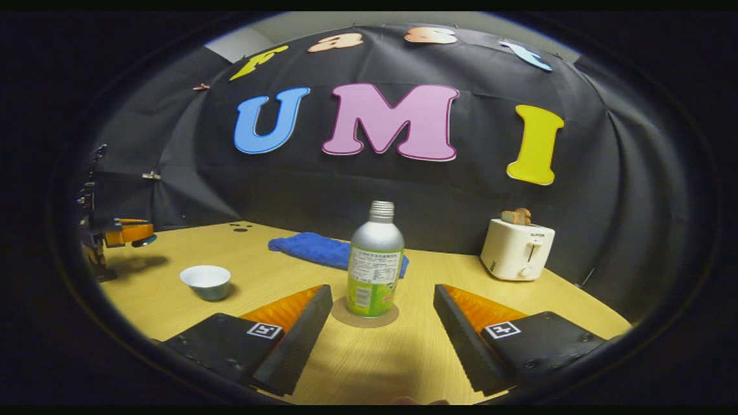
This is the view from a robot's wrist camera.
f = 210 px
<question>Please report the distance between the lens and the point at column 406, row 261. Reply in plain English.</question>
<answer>The distance from the camera to the point at column 406, row 261 is 18.8 in.</answer>
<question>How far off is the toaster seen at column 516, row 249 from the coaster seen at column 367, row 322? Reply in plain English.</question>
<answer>Measured in 3D, the distance from the coaster seen at column 367, row 322 to the toaster seen at column 516, row 249 is 13.4 in.</answer>
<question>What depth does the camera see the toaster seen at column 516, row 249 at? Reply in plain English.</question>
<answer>Measured from the camera, the toaster seen at column 516, row 249 is 13.4 in away.</answer>
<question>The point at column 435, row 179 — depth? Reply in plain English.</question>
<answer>The camera sees the point at column 435, row 179 at a depth of 21.0 in.</answer>
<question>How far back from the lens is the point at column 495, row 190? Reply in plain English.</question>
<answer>The point at column 495, row 190 lies at roughly 19.4 in from the camera.</answer>
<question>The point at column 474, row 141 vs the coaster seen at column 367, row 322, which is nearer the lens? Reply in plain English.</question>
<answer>Depth-wise, of the point at column 474, row 141 and the coaster seen at column 367, row 322, the nearer is the coaster seen at column 367, row 322.</answer>
